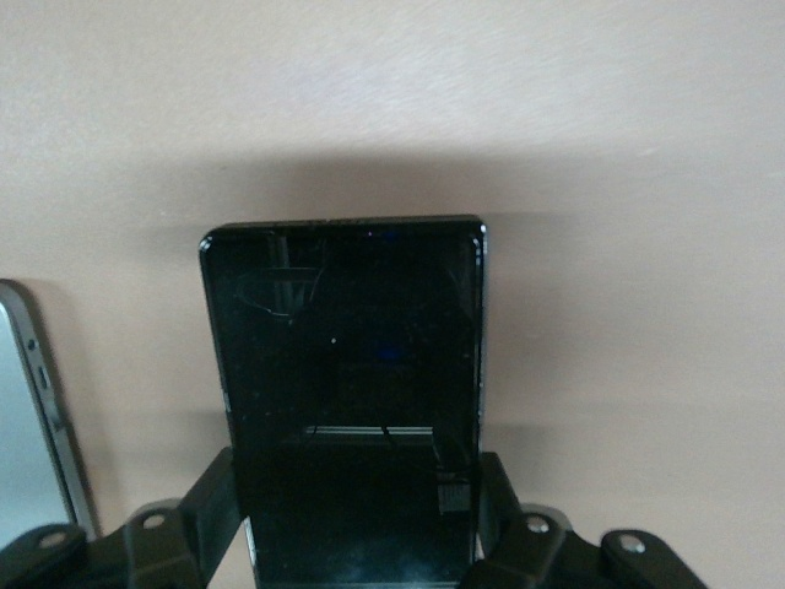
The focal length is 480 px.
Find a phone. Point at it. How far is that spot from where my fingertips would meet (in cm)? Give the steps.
Where the fingertips would meet: at (364, 469), depth ≈ 16.4 cm
Phone: at (347, 322), depth ≈ 11.7 cm
Forward = object depth - fingertip depth = 11.7 - 16.4 = -4.7 cm
Right of the fingertips ≈ -0.1 cm
Down from the fingertips ≈ -5.3 cm
Straight-line distance = √(forward² + right² + down²) = √((-4.7)² + (-0.1)² + (-5.3)²) = 7.1 cm
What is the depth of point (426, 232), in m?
0.111
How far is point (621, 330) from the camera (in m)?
0.146
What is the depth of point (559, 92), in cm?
12.8
